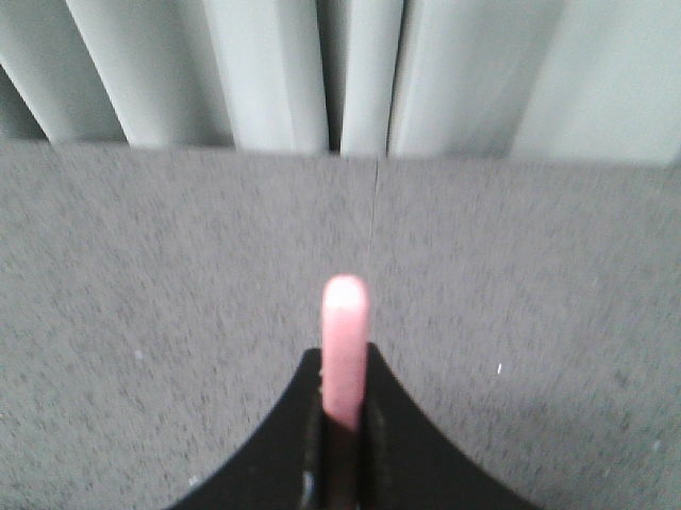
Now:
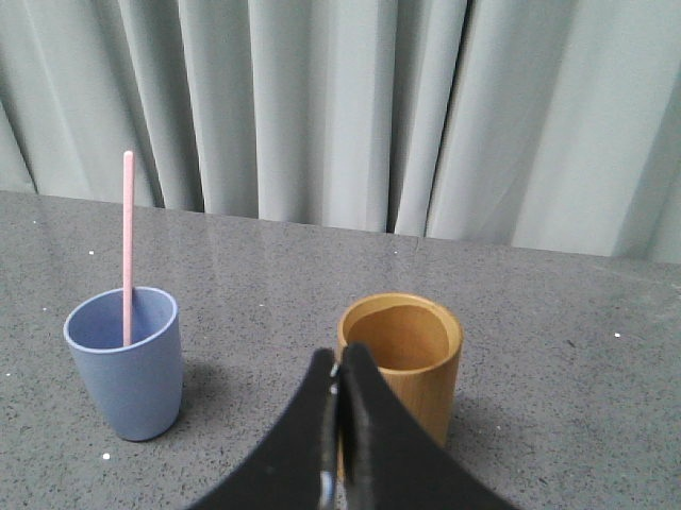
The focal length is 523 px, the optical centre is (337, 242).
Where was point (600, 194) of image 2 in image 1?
[668, 76]
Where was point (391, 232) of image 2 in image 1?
[335, 149]
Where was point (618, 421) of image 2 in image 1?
out of view
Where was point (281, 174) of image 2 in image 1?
[142, 80]
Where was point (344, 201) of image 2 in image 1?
[255, 112]
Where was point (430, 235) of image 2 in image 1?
[395, 150]
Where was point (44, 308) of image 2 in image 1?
out of view
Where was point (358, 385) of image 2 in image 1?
on the gripper
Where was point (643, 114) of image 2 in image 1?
out of view
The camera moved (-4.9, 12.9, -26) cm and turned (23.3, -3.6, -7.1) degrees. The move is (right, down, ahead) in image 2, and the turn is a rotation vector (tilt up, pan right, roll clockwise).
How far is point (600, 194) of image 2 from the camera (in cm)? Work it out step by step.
Match in image 1: (668, 76)
Lens distortion: small
Without the rotation = (668, 76) rotated by (-23.3, 3.6, 7.1) degrees = (711, 336)
Parallax in y = 336 - 194 = 142 px
Pixels from centre = 336 - 242 = 94 px
Depth = (focal length * move down - pixels from centre * move ahead) / parallax = (523 * 12.9 - 94 * (-26)) / 142 = (6746.7 - (-2444)) / 142 = 9190.7 / 142 = 64.7 cm
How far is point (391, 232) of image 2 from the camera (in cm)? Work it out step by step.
Match in image 1: (335, 149)
Lens distortion: small
Without the rotation = (335, 149) rotated by (-23.3, 3.6, 7.1) degrees = (367, 367)
Parallax in y = 367 - 232 = 135 px
Pixels from centre = 367 - 242 = 125 px
Depth = (focal length * move down - pixels from centre * move ahead) / parallax = (523 * 12.9 - 125 * (-26)) / 135 = (6746.7 - (-3250)) / 135 = 9996.7 / 135 = 74.0 cm
